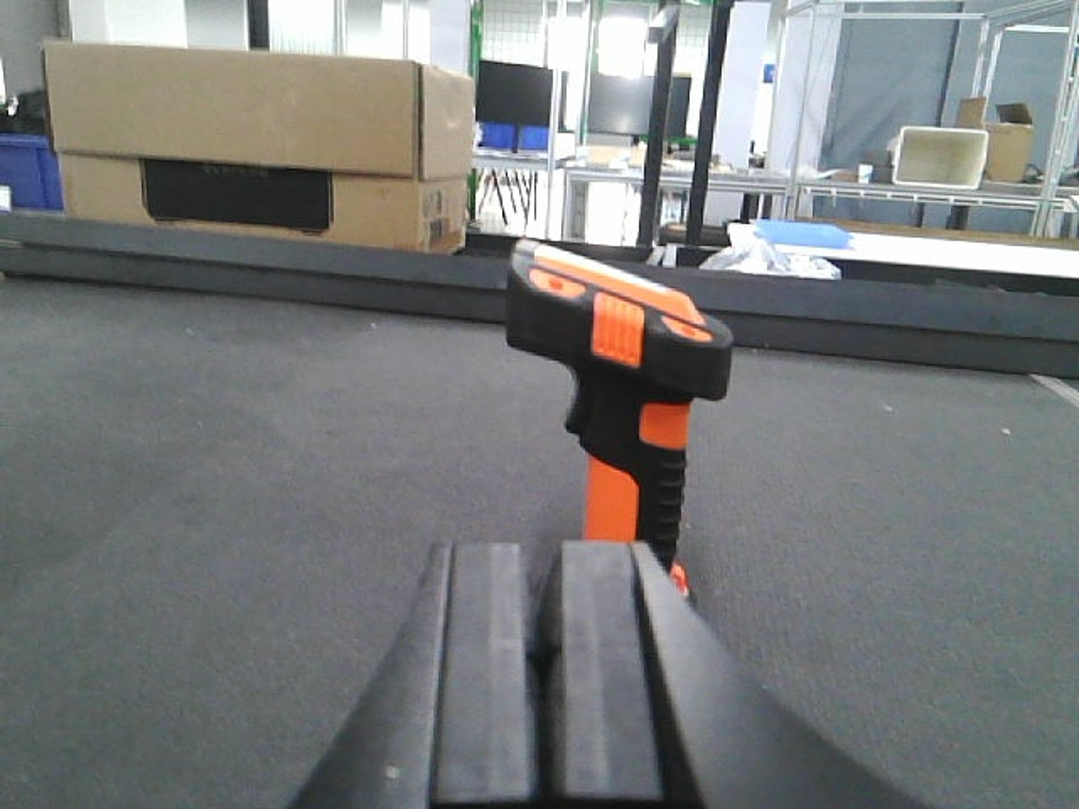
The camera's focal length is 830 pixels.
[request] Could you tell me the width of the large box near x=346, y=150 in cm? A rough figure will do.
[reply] 21 cm
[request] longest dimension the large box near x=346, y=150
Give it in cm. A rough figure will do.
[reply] 54 cm
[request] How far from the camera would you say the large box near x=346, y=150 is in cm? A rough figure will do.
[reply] 101 cm
